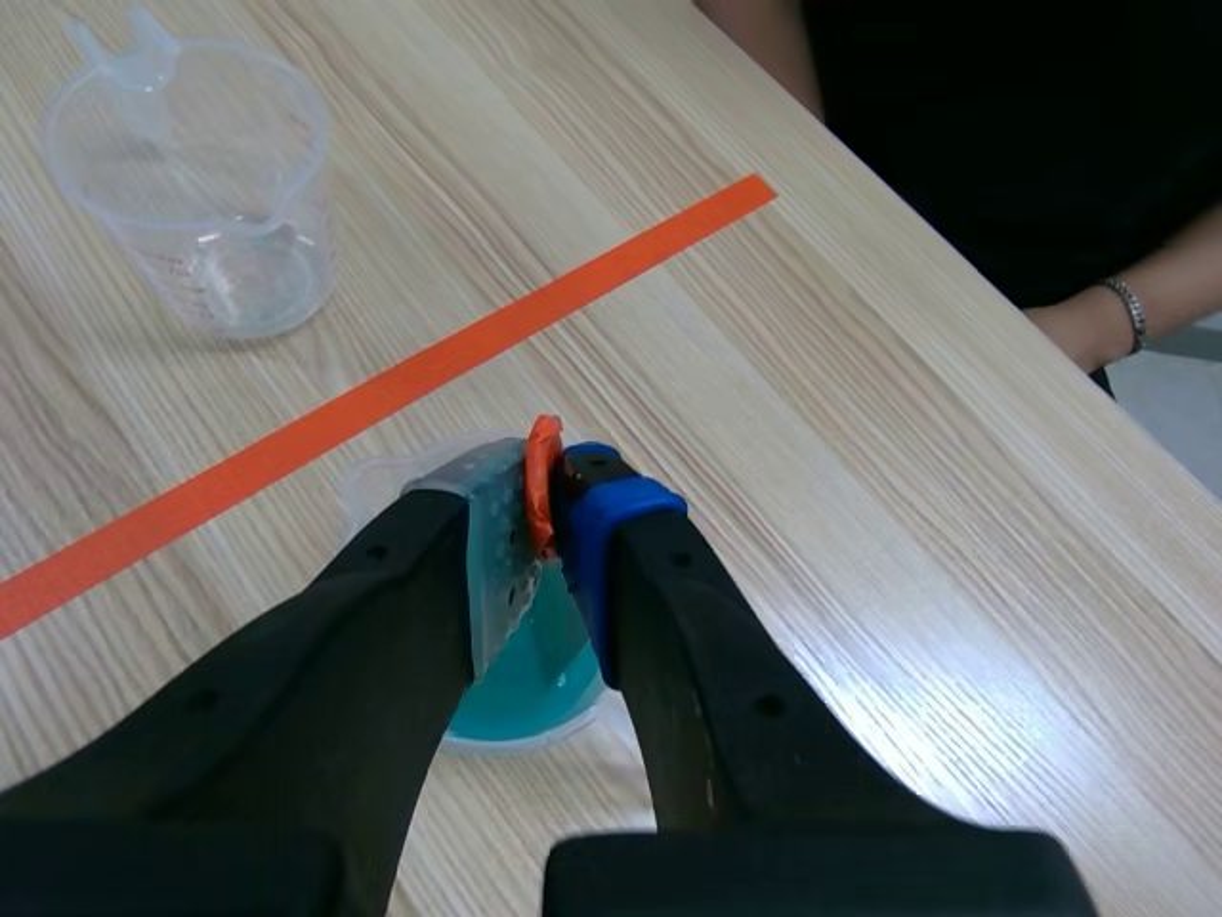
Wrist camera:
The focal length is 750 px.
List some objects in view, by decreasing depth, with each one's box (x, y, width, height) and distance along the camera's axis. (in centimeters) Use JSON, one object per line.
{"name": "silver beaded bracelet", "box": [1098, 277, 50, 78], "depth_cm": 54.2}
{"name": "clear plastic cup", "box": [44, 8, 288, 330], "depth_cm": 33.2}
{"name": "orange tape strip", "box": [0, 176, 775, 462], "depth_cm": 28.1}

